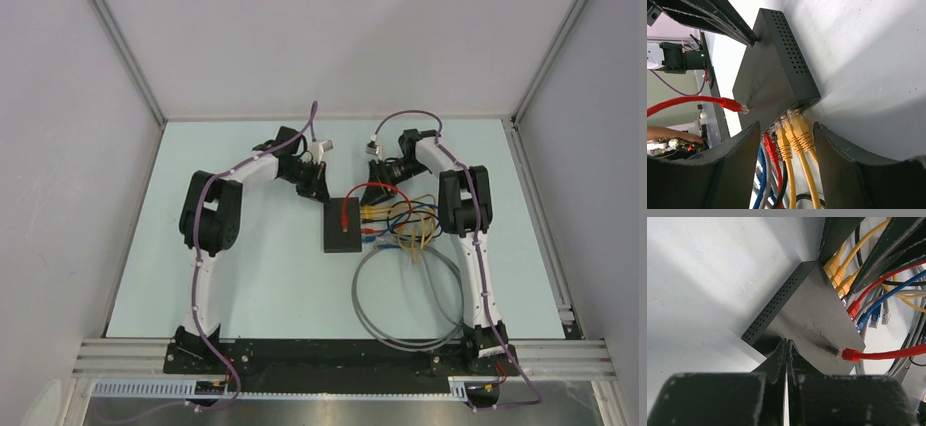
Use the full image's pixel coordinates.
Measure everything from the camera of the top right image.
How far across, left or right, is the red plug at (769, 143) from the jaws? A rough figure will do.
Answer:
0.02 m to the left to line up with the red plug at (769, 143).
